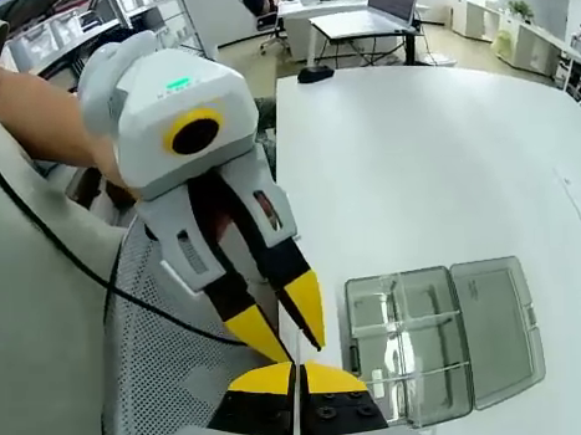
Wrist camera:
Could you estimate how far pixel (271, 404) is from the camera, in cm?
Answer: 6.6 centimeters
i need the depth for pixel (142, 257)
In cm, please.
Answer: 22.1 centimeters
distance camera pixel (127, 385)
In cm, please.
Answer: 15.5 centimeters
Nearer to camera: pixel (137, 208), or pixel (90, 262)?
Answer: pixel (137, 208)
Tell me if pixel (497, 223) is nearer to the camera than 20 centimeters. True or false?
Answer: false
Distance of pixel (397, 206) from the lens, in cm?
Answer: 35.7 centimeters
